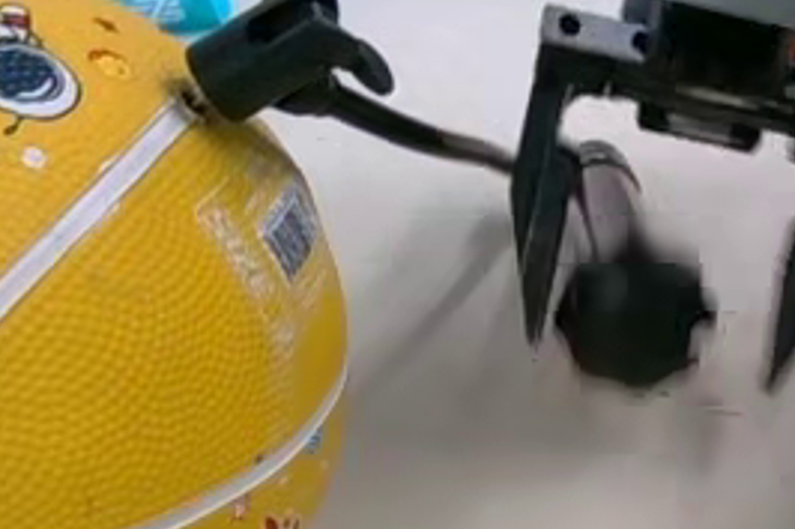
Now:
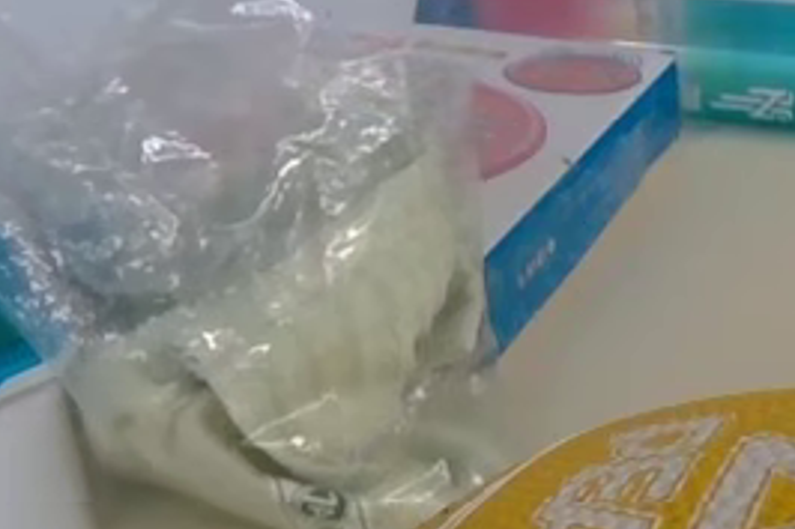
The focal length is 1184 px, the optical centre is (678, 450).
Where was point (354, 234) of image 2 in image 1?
out of view
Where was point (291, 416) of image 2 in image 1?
out of view
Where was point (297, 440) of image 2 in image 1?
out of view
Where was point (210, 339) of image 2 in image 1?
out of view
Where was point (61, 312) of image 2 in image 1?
out of view
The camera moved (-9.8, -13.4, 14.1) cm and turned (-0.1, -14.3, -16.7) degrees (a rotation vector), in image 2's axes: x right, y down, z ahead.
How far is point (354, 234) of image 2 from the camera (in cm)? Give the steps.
Match in image 1: out of view, so can't triangulate
Estimated depth ≈ 32.4 cm
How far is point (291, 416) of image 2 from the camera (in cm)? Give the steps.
Match in image 1: out of view, so can't triangulate
Estimated depth ≈ 32.3 cm
